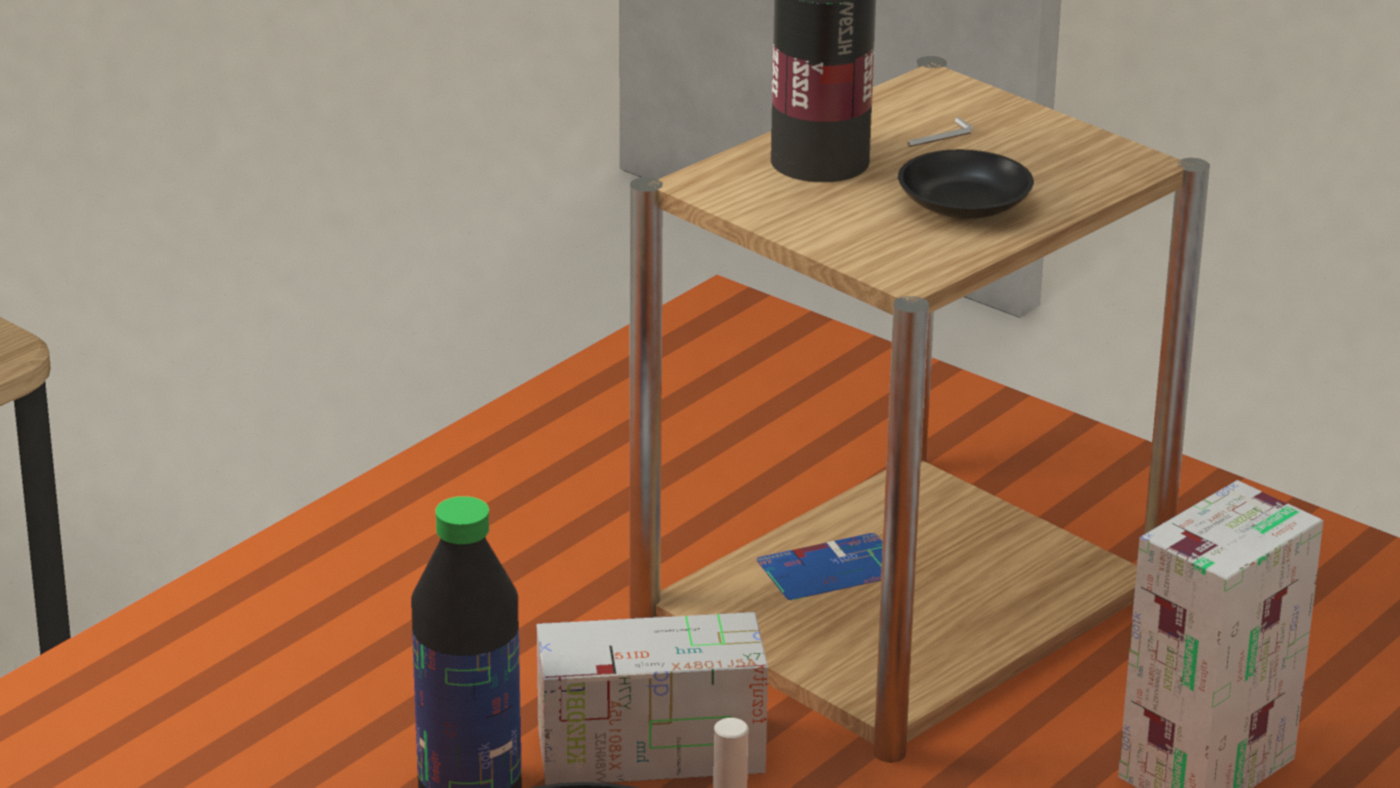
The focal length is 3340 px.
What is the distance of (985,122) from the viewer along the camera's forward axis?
2.064 metres

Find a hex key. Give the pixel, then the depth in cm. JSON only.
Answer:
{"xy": [944, 135], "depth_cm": 203.9}

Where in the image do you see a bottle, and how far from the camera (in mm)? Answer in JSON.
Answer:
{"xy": [466, 658], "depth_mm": 1887}

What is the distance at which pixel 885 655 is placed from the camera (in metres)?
1.962

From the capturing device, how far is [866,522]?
2.211 m

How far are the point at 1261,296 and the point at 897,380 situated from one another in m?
2.083

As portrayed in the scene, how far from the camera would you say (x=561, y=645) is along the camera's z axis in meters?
1.965

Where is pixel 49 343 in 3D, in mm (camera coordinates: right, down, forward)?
(-731, -57, 3749)

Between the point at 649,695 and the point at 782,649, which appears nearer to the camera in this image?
the point at 649,695

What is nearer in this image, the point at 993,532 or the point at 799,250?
the point at 799,250

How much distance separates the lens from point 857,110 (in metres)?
1.972

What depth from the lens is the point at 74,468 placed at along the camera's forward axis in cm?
351.3

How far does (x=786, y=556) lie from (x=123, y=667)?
43.1 cm

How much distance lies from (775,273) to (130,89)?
96.9 cm

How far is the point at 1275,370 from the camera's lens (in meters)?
3.726

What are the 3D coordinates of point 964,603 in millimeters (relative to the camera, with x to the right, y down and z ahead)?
(169, 134, 2128)

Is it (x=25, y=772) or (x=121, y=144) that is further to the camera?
(x=121, y=144)

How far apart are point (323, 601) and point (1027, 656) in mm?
452

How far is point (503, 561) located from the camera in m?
2.188
